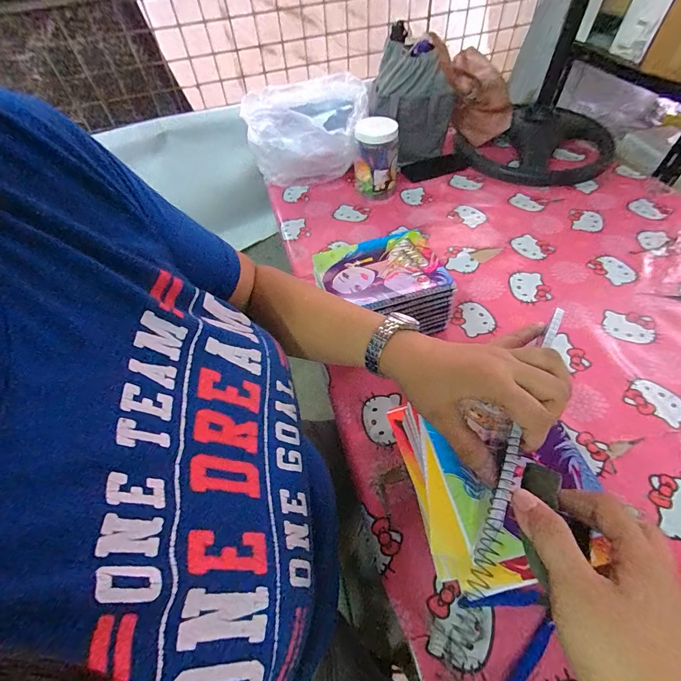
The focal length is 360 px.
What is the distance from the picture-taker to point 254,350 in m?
0.290

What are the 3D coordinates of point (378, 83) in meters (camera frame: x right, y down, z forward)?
(0.097, -0.657, 0.911)

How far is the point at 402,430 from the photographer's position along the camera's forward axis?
0.476 meters

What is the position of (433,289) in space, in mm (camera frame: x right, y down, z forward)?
(148, -82, 567)

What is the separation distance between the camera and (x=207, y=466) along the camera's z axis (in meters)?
0.221

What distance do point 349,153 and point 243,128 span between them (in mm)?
307

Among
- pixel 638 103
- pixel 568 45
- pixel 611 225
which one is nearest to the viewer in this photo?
pixel 611 225

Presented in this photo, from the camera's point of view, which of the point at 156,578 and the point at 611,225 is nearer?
the point at 156,578

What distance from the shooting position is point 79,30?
0.743 metres

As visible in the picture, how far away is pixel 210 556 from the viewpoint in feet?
0.632

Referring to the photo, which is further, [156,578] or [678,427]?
[678,427]

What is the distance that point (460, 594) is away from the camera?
0.409 meters

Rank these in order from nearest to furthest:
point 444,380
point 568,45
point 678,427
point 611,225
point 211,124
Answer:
1. point 444,380
2. point 678,427
3. point 611,225
4. point 211,124
5. point 568,45

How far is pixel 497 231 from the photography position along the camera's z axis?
79.1 centimetres

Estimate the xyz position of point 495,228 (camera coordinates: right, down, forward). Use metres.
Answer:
(0.346, -0.250, 0.798)

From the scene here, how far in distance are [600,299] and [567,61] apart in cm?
91.0

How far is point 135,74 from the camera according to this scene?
32.83 inches

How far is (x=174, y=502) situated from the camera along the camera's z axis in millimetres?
192

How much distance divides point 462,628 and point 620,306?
1.927 ft

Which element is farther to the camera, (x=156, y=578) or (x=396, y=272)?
(x=396, y=272)

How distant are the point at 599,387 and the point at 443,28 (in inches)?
39.35

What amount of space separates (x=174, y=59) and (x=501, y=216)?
846mm

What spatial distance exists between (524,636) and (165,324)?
0.478 meters
